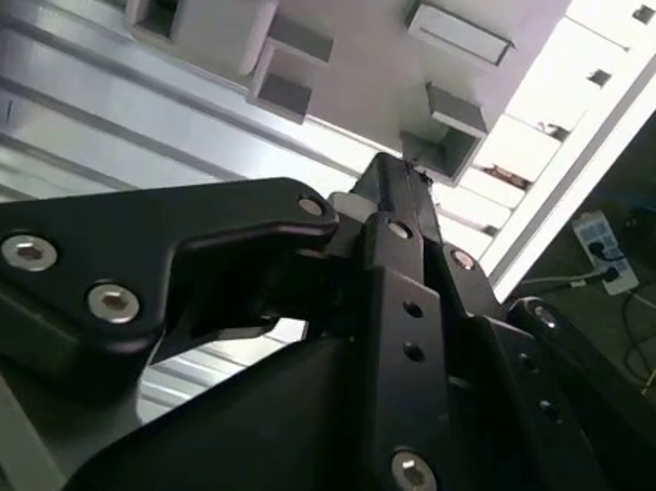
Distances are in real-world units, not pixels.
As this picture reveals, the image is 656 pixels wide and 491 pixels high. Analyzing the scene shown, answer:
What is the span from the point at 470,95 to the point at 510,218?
0.314ft

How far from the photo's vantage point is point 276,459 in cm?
6.8

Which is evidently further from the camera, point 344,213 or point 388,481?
point 344,213

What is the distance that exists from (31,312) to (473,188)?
339 mm

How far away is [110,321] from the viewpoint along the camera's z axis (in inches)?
2.78

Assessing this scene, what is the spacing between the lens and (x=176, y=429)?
0.066 meters

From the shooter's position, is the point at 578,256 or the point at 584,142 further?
the point at 578,256

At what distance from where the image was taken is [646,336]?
1.472 meters

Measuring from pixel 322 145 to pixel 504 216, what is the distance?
0.428ft

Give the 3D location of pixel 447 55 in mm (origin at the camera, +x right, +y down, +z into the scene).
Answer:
(67, -107, 322)

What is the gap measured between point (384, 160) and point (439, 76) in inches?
7.38

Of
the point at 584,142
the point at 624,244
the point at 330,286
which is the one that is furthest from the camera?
the point at 624,244

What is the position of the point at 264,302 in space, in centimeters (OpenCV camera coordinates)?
(-1.2, 1.0, 10.9)

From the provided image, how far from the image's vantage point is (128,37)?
13.33 inches

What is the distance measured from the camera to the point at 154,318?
0.244 feet

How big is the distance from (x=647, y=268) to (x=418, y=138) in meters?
1.209

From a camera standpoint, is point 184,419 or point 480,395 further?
point 480,395

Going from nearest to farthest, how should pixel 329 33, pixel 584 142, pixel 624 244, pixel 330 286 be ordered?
pixel 330 286, pixel 329 33, pixel 584 142, pixel 624 244

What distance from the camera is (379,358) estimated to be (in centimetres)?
8.0

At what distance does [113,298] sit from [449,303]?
2.53 inches

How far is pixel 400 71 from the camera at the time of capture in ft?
1.083

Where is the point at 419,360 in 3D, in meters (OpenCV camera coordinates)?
(0.013, 0.017, 0.085)

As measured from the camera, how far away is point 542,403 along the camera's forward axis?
0.085 meters
